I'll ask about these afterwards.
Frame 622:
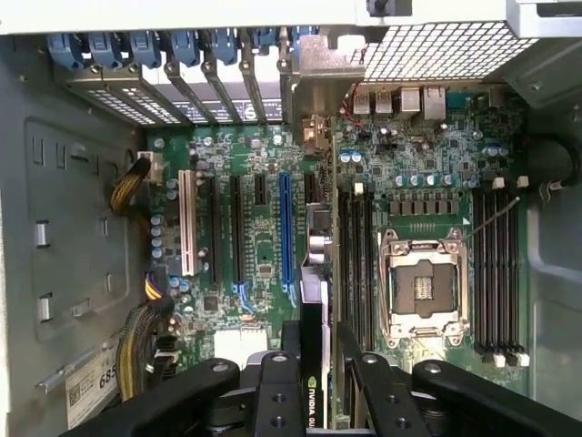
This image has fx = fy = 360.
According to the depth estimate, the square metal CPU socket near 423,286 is 12.0 inches from the camera.
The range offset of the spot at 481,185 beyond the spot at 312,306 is 5.9 inches.
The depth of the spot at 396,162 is 11.9 inches.
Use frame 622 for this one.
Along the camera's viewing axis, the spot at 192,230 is 11.4 inches out.
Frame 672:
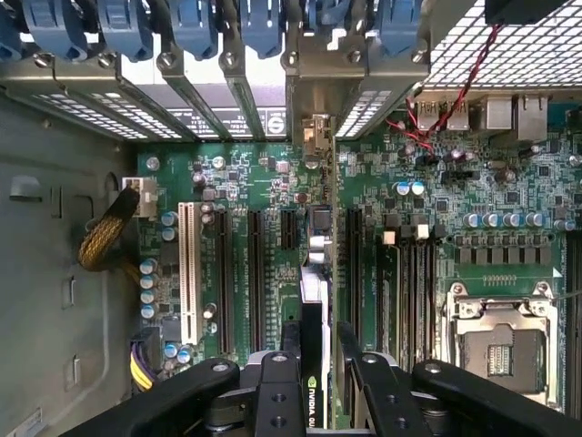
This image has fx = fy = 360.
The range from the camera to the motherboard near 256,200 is 8.9 inches.
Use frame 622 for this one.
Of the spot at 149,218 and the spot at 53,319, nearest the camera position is the spot at 53,319.
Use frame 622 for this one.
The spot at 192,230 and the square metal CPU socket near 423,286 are 7.8 inches apart.
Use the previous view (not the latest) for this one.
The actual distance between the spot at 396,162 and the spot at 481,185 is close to 3.0 inches.
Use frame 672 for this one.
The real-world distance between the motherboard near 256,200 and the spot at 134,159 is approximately 3.2 inches.
